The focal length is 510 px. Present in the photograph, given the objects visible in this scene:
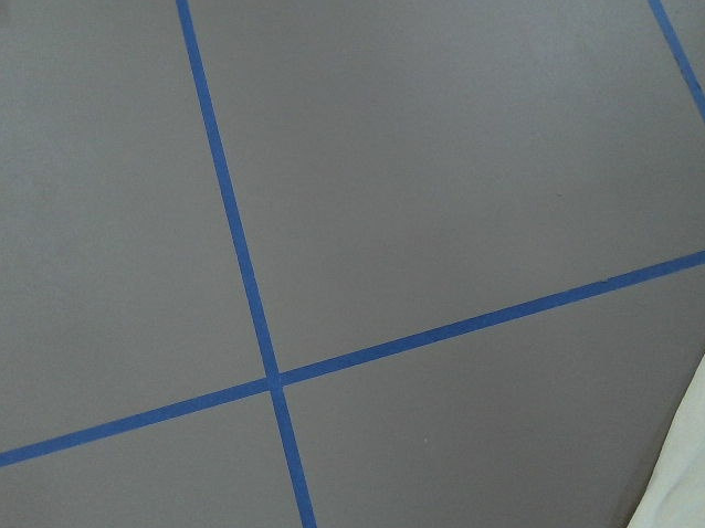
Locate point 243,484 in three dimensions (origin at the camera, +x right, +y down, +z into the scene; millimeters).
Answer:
(-80, 161, 375)

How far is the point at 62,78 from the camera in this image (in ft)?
1.451

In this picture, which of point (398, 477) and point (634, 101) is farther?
point (634, 101)

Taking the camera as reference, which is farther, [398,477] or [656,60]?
[656,60]

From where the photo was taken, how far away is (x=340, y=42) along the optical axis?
44.4cm

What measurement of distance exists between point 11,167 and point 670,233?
1.768ft

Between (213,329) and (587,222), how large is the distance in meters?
0.306

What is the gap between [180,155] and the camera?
427 millimetres

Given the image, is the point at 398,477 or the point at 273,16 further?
the point at 273,16

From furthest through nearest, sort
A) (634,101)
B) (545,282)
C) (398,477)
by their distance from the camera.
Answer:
(634,101) → (545,282) → (398,477)

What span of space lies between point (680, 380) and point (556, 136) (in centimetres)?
21.2

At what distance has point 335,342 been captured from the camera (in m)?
0.394

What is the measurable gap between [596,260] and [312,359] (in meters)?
0.235

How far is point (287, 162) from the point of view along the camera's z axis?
1.390 ft

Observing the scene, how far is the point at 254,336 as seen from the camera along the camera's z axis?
1.300 feet

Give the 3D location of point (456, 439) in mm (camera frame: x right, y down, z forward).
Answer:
(77, 129, 379)

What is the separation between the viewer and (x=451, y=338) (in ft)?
1.291

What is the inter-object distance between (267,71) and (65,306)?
0.253m

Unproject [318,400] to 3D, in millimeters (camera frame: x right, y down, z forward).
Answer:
(-25, 103, 386)

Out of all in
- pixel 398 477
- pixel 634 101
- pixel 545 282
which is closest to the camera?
pixel 398 477

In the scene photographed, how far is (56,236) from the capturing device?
0.415 meters

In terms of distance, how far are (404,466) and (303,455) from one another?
2.96 inches

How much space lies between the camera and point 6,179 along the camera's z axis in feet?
1.394
